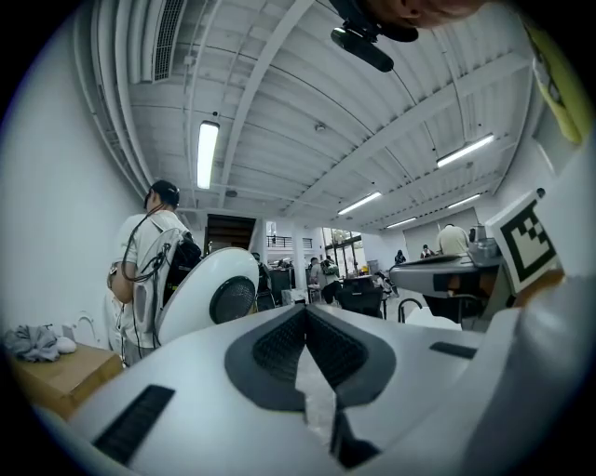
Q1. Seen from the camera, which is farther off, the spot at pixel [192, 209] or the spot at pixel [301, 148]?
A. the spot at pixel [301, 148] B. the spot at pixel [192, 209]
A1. B

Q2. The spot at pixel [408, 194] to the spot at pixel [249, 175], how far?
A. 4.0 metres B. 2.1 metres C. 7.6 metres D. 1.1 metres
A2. A

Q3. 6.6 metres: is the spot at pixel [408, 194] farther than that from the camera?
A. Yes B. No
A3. B

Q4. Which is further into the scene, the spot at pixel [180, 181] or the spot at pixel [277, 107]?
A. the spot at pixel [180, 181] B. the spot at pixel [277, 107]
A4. A

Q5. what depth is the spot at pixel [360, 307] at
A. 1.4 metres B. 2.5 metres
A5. A

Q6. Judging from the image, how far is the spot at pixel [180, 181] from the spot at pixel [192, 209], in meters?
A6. 0.6 metres

